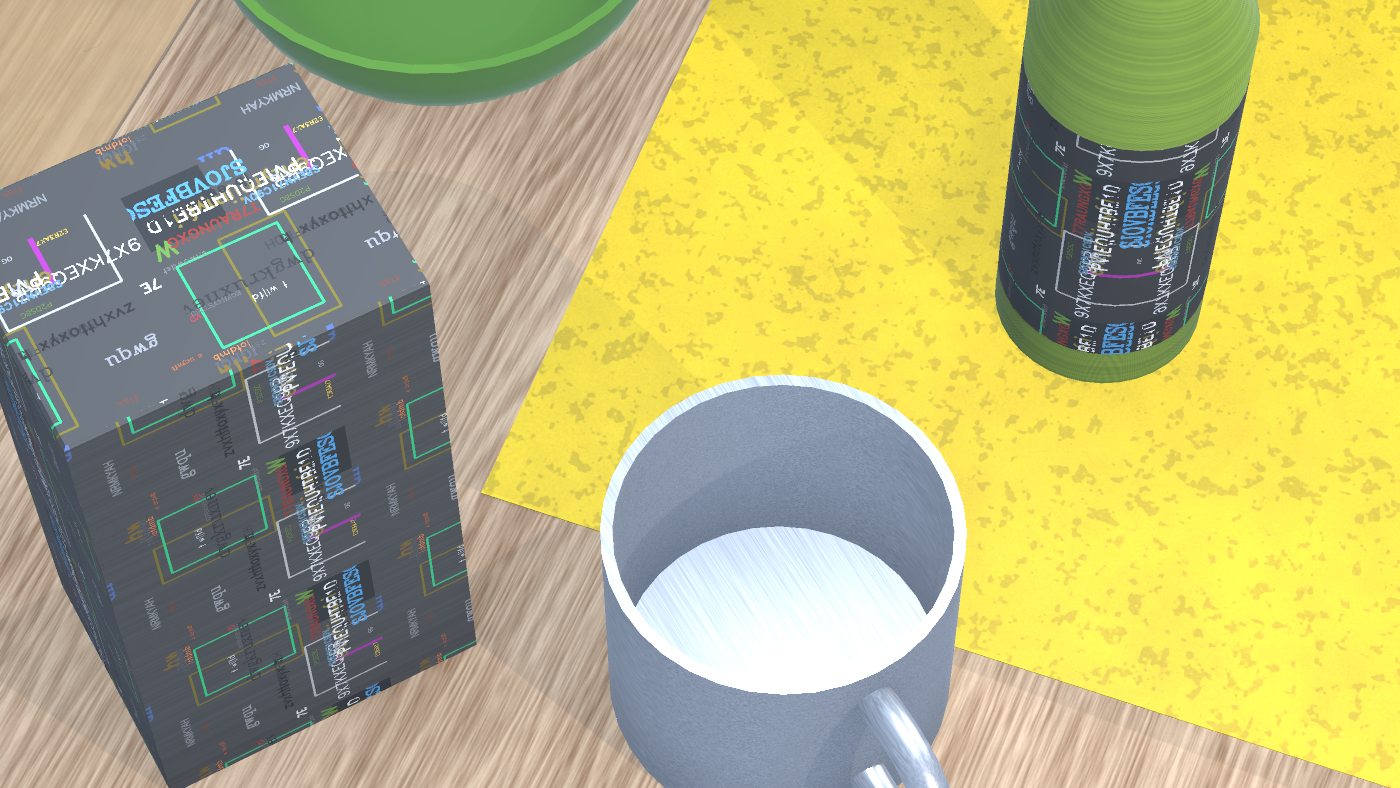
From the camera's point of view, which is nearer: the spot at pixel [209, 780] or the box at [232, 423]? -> The box at [232, 423]
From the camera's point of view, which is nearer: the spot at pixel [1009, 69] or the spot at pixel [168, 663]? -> The spot at pixel [168, 663]
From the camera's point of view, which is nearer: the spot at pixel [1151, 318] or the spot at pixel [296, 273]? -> The spot at pixel [296, 273]
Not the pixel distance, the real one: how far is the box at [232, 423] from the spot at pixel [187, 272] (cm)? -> 3.5 cm
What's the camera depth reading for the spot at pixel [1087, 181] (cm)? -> 88.6 cm
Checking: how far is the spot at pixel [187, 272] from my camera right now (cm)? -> 77.6 cm
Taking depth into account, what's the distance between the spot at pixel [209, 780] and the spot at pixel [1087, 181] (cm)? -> 27.2 cm
